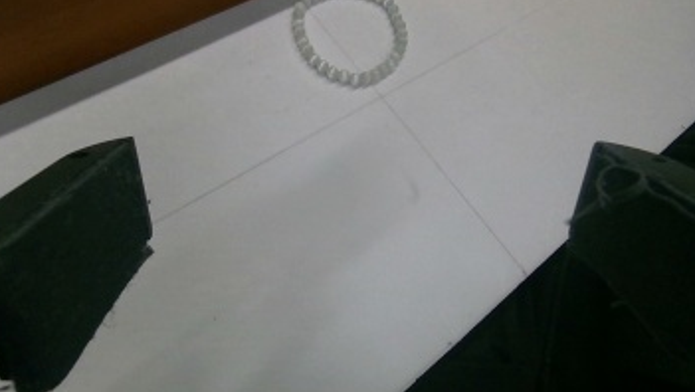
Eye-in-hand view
what depth is the white sheet at (307,254) at
I need it in cm. Just the number. If it isn't there, say 'NOT_FOUND'.
Answer: 17.3
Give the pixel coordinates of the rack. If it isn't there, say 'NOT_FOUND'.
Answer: NOT_FOUND
